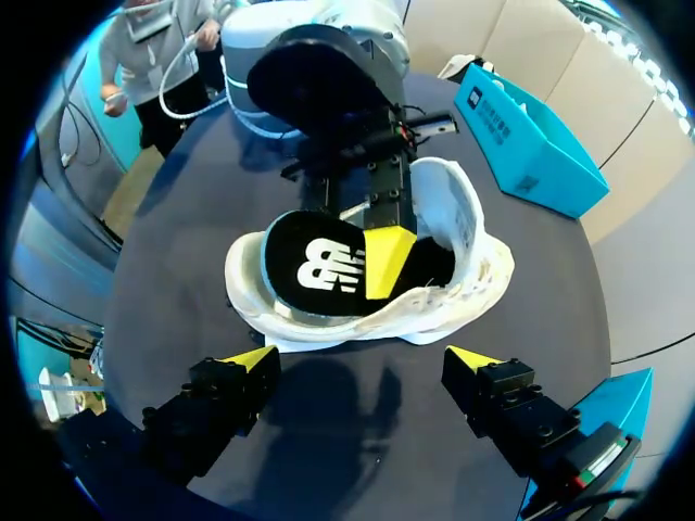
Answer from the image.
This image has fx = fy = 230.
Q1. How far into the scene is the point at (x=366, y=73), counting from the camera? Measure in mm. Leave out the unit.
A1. 89

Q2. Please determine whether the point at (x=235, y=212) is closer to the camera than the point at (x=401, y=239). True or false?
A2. false

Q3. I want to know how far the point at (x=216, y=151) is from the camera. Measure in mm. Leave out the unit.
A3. 297

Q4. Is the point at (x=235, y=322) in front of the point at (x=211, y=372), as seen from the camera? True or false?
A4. false

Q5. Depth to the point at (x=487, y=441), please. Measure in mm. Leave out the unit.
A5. 187

